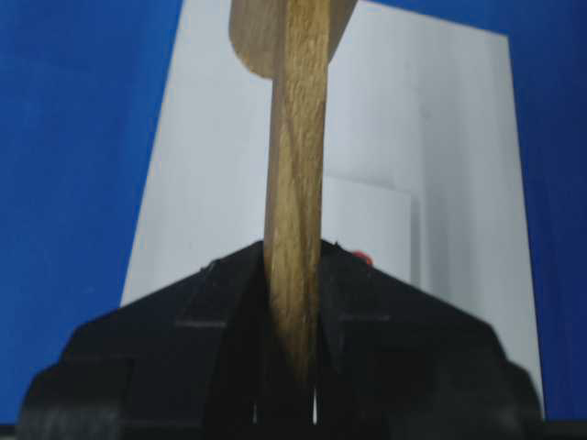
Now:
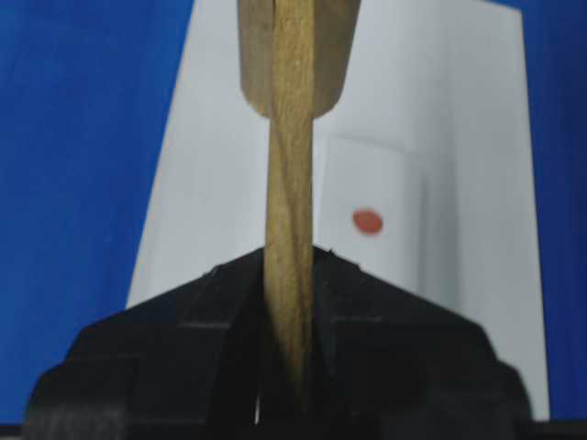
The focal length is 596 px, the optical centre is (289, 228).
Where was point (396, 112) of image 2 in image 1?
[386, 143]
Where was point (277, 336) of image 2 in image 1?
moved
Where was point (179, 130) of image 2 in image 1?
[164, 162]
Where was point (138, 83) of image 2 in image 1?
[123, 114]
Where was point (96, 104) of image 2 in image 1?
[79, 136]
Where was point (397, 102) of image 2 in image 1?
[387, 132]
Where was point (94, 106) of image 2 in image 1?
[76, 138]
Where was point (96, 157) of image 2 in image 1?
[78, 190]
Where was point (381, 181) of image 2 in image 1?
[370, 215]
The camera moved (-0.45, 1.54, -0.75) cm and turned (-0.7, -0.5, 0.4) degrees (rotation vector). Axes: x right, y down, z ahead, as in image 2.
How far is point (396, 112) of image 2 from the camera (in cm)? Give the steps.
Same point in image 1: (386, 143)
Lens distortion: small
With the camera's turn undone = (386, 143) rotated by (0.7, 0.5, -0.4) degrees = (391, 135)
Parallax in y = 135 - 112 = 23 px
Pixels from centre = 135 - 228 = -93 px
Depth = (focal length * move down - pixels from centre * move ahead) / parallax = (596 * 1.54 - (-93) * (-0.75)) / 23 = (917.84 - 69.75) / 23 = 848.09 / 23 = 36.9 cm
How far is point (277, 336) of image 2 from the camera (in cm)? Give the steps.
Same point in image 1: it moved, so can't triangulate
Depth ~ 11.5 cm
